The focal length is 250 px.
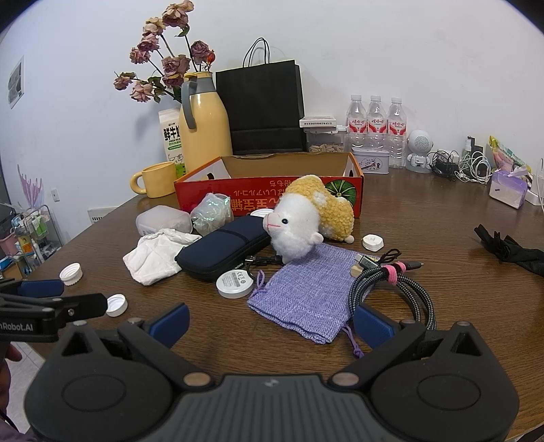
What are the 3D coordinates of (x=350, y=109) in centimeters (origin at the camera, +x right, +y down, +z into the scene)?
(23.9, -41.5, 67.1)

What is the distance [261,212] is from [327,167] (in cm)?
26.1

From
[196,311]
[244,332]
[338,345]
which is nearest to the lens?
[338,345]

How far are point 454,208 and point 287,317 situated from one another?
1.427ft

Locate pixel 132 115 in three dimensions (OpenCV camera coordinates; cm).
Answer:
(-58.7, -54.4, 83.9)

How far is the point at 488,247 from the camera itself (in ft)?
0.905

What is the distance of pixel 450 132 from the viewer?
2.021 feet

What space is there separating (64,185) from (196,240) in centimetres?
146.8

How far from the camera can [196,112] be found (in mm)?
549

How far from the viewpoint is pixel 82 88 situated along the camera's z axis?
79.7 cm

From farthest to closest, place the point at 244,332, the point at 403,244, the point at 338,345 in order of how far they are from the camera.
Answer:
the point at 403,244
the point at 244,332
the point at 338,345

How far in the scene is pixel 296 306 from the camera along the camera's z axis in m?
0.227

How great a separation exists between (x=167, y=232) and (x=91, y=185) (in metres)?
1.153

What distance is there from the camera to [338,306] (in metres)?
0.224

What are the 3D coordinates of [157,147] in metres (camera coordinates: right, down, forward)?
(-0.467, -0.395, 0.895)

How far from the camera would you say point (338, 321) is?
20.7 cm

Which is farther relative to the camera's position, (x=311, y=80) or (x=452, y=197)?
(x=311, y=80)

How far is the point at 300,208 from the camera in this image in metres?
0.278

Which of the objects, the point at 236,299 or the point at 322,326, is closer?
the point at 322,326

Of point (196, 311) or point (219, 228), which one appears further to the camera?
point (219, 228)

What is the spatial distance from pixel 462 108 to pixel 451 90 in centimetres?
7.1

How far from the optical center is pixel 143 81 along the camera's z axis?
0.569 m

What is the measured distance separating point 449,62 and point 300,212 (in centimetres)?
79.2
